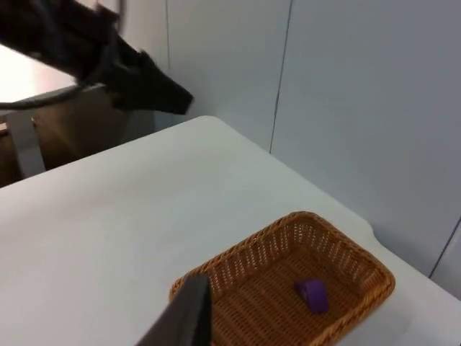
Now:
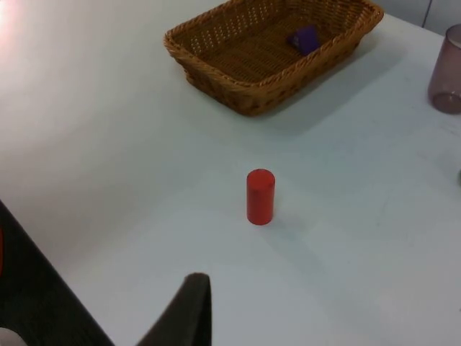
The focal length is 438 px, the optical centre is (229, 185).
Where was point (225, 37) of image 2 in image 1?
[233, 277]
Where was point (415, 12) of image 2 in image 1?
[424, 257]
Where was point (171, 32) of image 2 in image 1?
[178, 283]
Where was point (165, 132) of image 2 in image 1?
out of view
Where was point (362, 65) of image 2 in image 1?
[371, 330]
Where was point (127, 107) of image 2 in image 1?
out of view
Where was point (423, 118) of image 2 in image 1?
out of view
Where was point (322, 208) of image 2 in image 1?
out of view
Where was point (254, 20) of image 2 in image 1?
[263, 257]
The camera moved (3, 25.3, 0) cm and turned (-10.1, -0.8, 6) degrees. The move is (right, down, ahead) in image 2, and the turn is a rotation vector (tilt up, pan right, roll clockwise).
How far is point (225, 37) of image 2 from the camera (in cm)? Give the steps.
Match in image 1: (233, 277)
Lens distortion: small
Without the rotation = (233, 277) rotated by (10.1, 0.8, -6) degrees = (244, 197)
Parallax in y = 197 − 37 = 160 px
Pixels from centre = 197 − 185 = 12 px
Depth = (focal length × move down − pixels from centre × move ahead) ÷ parallax = (438 × 25.3 − 12 × 0) ÷ 160 = (11081.4 − 0) ÷ 160 = 11081.4 ÷ 160 = 69.3 cm
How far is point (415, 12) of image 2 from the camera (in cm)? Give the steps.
Match in image 1: (424, 257)
Lens distortion: small
Without the rotation = (424, 257) rotated by (10.1, 0.8, -6) degrees = (432, 159)
Parallax in y = 159 − 12 = 147 px
Pixels from centre = 159 − 185 = -26 px
Depth = (focal length × move down − pixels from centre × move ahead) ÷ parallax = (438 × 25.3 − (-26) × 0) ÷ 147 = (11081.4 − 0) ÷ 147 = 11081.4 ÷ 147 = 75.4 cm
